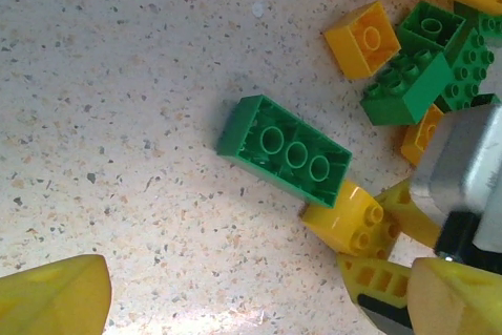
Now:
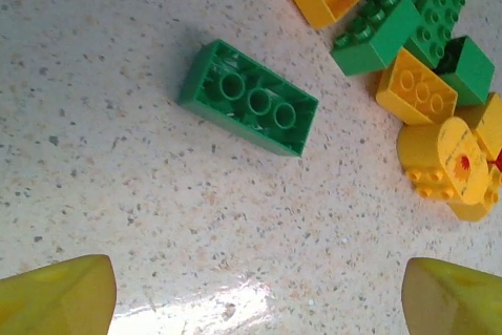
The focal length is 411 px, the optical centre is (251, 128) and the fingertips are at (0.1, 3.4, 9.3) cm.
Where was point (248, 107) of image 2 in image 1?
[286, 160]
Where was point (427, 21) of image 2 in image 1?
[457, 76]
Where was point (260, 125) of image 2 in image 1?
[295, 177]
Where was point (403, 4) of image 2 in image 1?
[437, 61]
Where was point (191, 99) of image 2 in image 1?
[233, 152]
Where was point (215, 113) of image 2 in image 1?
[252, 165]
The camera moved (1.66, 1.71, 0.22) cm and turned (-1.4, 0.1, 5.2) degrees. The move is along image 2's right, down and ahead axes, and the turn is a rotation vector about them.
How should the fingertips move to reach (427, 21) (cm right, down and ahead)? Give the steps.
In image 1: (457, 76)
Lens distortion: small
Corrected for the turn = (457, 76) rotated by (1.4, -0.1, -5.2) degrees = (451, 47)
Parallax in y = 47 - 21 = 26 px
Pixels from centre = 47 - 128 = -81 px
Depth = (focal length · move down - pixels from centre · move ahead) / parallax = (411 · 1.71 - (-81) · 0.22) / 26 = (702.81 - (-17.82)) / 26 = 720.63 / 26 = 27.7 cm
Right of the camera ≈ 12.0 cm
Down from the camera ≈ -7.3 cm
Offset = (right, down, depth) - fingertips = (12.0, -7.3, 27.7) - (0.1, 3.4, 9.3) = (11.9, -10.7, 18.4) cm
Would closing now pinch that exact spot? no
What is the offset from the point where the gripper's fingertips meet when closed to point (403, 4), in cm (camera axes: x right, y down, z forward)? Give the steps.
In image 1: (437, 61)
Lens distortion: small
Corrected for the turn = (437, 61) rotated by (1.4, -0.1, -5.2) degrees = (430, 34)
Parallax in y = 34 - 4 = 30 px
Pixels from centre = 34 - 128 = -94 px
Depth = (focal length · move down - pixels from centre · move ahead) / parallax = (411 · 1.71 - (-94) · 0.22) / 30 = (702.81 - (-20.68)) / 30 = 723.49 / 30 = 24.1 cm
Right of the camera = (x - centre x) · depth / focal length = (403 - 251) · 24.1 / 411 = 8.9 cm
Down from the camera = (y - centre y) · depth / focal length = (4 - 128) · 24.1 / 411 = -7.3 cm
Offset = (right, down, depth) - fingertips = (8.9, -7.3, 24.1) - (0.1, 3.4, 9.3) = (8.8, -10.7, 14.8) cm
Would closing now pinch that exact spot? no
